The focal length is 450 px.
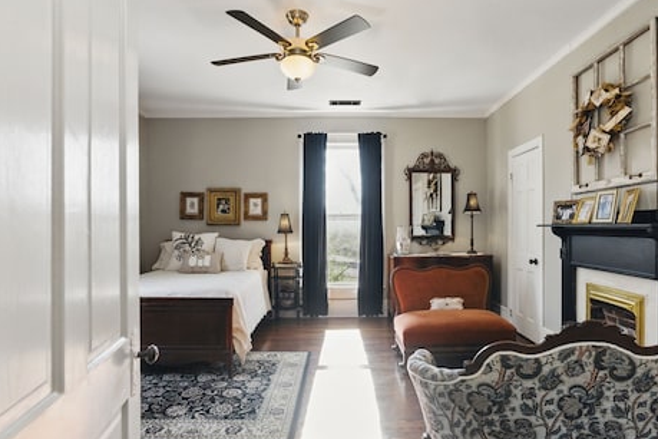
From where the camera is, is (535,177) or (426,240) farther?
(426,240)

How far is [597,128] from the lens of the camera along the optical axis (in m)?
3.26

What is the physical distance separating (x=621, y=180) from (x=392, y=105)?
3.04m

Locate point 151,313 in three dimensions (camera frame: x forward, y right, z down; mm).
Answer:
(3637, -1420, 753)

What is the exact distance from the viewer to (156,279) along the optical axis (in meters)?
4.54

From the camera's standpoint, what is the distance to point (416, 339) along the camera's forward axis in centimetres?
364

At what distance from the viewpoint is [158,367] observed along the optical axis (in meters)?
3.74

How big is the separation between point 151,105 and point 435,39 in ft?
12.0

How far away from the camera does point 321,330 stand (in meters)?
5.19

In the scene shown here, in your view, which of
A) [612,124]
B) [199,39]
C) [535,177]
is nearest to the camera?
[612,124]

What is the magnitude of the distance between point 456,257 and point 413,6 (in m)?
3.19

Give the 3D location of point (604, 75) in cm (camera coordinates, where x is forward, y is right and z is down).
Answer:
(326, 203, -106)

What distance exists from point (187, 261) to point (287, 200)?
154 centimetres

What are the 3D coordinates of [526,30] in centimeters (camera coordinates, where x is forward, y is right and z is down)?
(348, 154, -147)

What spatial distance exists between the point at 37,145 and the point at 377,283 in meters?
5.35

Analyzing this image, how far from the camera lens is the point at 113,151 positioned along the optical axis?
3.55ft

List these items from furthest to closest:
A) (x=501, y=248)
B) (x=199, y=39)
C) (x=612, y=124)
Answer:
(x=501, y=248)
(x=199, y=39)
(x=612, y=124)

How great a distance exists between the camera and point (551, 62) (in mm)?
4065

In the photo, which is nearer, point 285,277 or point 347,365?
point 347,365

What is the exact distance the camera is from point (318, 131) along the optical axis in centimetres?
600

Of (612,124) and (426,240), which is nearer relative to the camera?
(612,124)

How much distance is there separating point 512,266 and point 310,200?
2606 mm

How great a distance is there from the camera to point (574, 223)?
342 centimetres
